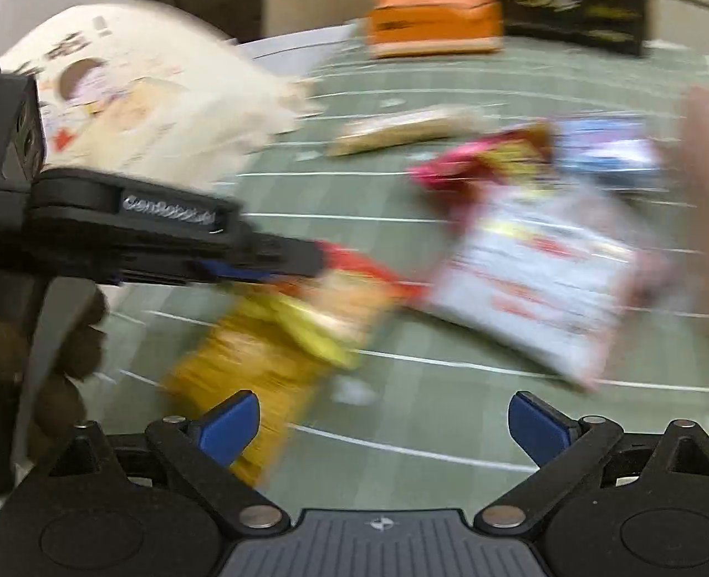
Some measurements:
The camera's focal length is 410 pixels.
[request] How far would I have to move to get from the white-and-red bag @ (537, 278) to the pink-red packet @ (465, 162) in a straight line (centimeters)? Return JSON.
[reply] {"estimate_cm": 10.9}
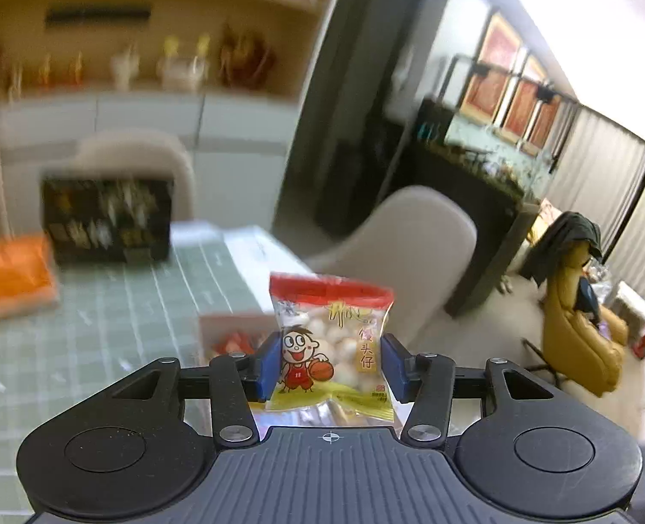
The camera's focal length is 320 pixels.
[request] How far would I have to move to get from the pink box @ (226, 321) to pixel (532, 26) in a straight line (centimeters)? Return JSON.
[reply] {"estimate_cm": 331.1}
